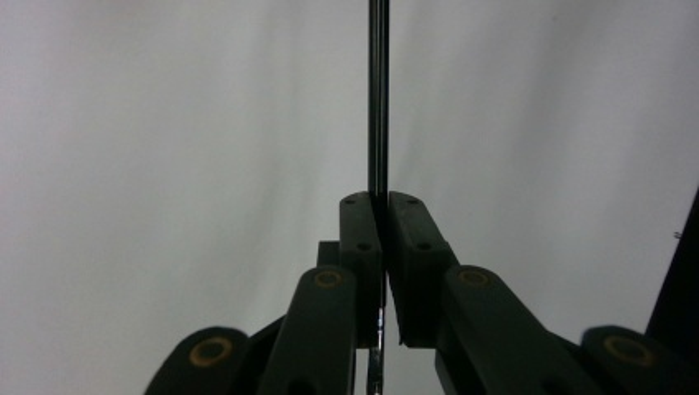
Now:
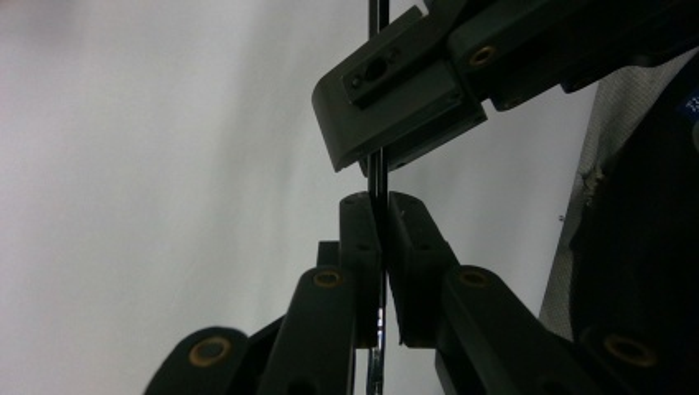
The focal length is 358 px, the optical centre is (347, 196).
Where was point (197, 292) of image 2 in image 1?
[261, 268]
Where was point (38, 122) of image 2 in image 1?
[121, 63]
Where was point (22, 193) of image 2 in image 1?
[91, 137]
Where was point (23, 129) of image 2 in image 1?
[104, 69]
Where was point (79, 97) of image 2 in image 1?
[168, 42]
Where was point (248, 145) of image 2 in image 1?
[339, 114]
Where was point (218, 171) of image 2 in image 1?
[303, 138]
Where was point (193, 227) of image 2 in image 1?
[267, 196]
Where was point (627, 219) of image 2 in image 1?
out of view
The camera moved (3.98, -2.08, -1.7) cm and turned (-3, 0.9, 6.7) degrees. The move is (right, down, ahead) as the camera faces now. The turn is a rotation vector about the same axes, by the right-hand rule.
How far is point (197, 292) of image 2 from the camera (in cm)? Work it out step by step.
In image 1: (261, 268)
Lens distortion: small
With the camera's turn undone = (261, 268) rotated by (3, -0.9, -6.7) degrees = (264, 259)
Disparity in x = 264 - 197 = 67 px
Pixels from centre = 264 - 347 = -83 px
Depth = (focal length · move right - pixels from centre · move ahead) / disparity = (358 · 3.98 - (-83) · (-1.7)) / 67 = (1424.84 - 141.1) / 67 = 1283.74 / 67 = 19.2 cm
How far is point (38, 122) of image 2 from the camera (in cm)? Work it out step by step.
In image 1: (121, 63)
Lens distortion: small
With the camera's turn undone = (121, 63) rotated by (3, -0.9, -6.7) degrees = (93, 68)
Disparity in x = 93 - 38 = 55 px
Pixels from centre = 93 - 347 = -254 px
Depth = (focal length · move right - pixels from centre · move ahead) / disparity = (358 · 3.98 - (-254) · (-1.7)) / 55 = (1424.84 - 431.8) / 55 = 993.04 / 55 = 18.1 cm
